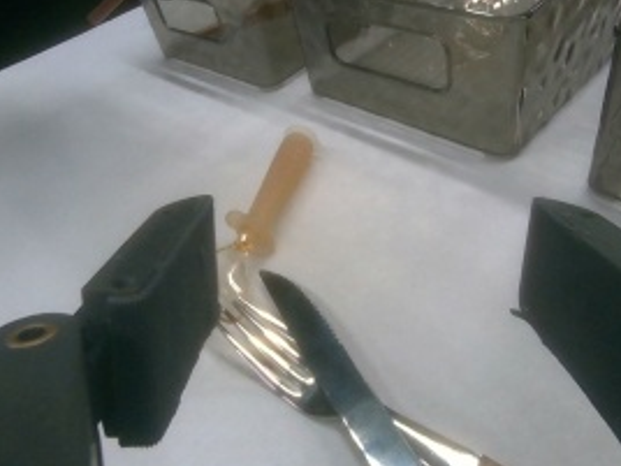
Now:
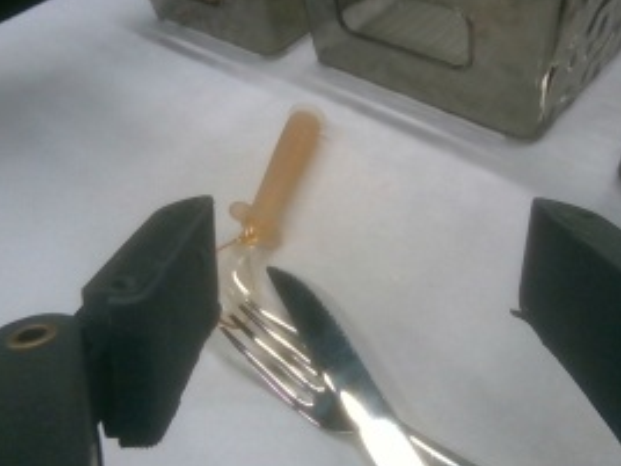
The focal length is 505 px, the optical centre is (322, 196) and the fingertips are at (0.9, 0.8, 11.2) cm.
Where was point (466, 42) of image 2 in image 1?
[445, 67]
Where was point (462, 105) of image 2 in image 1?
[444, 127]
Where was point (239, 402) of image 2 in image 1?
[229, 393]
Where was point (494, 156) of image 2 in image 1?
[475, 171]
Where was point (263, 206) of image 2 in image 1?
[258, 215]
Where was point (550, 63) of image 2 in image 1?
[520, 84]
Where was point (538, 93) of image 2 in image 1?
[512, 113]
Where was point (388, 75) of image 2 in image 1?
[377, 102]
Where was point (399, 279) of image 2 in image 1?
[385, 281]
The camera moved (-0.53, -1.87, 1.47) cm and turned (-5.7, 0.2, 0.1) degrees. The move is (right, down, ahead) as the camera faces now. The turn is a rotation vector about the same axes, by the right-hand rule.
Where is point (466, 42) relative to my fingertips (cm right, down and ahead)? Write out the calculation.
Same point in image 1: (445, 67)
Lens distortion: small
Corrected for the turn = (445, 67) rotated by (5.7, -0.2, -0.1) degrees = (447, 12)
Parallax in y = 12 − 42 = -30 px
Pixels from centre = 12 − 196 = -184 px
Depth = (focal length × move down − pixels from centre × move ahead) / parallax = (505 × (-1.87) − (-184) × 1.47) / (-30) = (-944.35 − (-270.48)) / (-30) = -673.87 / (-30) = 22.5 cm
Right of the camera = (x − centre x) × depth / focal length = (466 − 322) × 22.5 / 505 = 6.4 cm
Down from the camera = (y − centre y) × depth / focal length = (42 − 196) × 22.5 / 505 = -6.9 cm
From the fingertips = (right, down, depth) − fingertips = (6.4, -6.9, 22.5) − (0.9, 0.8, 11.2) = (5.5, -7.7, 11.3) cm
Would closing now pinch that exact spot? no
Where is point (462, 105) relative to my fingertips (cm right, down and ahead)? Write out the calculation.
Same point in image 1: (444, 127)
Lens distortion: small
Corrected for the turn = (444, 127) rotated by (5.7, -0.2, -0.1) degrees = (444, 75)
Parallax in y = 75 − 105 = -30 px
Pixels from centre = 75 − 196 = -121 px
Depth = (focal length × move down − pixels from centre × move ahead) / parallax = (505 × (-1.87) − (-121) × 1.47) / (-30) = (-944.35 − (-177.87)) / (-30) = -766.48 / (-30) = 25.5 cm
Right of the camera = (x − centre x) × depth / focal length = (462 − 322) × 25.5 / 505 = 7.1 cm
Down from the camera = (y − centre y) × depth / focal length = (105 − 196) × 25.5 / 505 = -4.6 cm
From the fingertips = (right, down, depth) − fingertips = (7.1, -4.6, 25.5) − (0.9, 0.8, 11.2) = (6.2, -5.4, 14.3) cm
Would closing now pinch that exact spot? no
